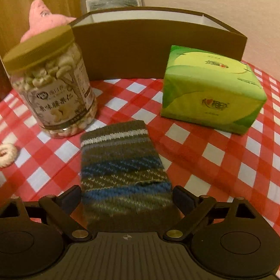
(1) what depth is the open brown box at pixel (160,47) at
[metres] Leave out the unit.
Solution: 0.240
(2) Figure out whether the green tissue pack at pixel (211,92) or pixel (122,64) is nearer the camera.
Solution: green tissue pack at pixel (211,92)
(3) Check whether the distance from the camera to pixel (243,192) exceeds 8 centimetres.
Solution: Yep.
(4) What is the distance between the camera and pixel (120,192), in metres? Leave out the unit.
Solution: 0.146
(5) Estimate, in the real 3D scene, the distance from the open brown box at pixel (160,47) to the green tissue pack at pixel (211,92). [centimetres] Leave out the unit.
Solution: 13.2
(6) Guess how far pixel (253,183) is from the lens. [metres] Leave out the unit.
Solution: 0.166
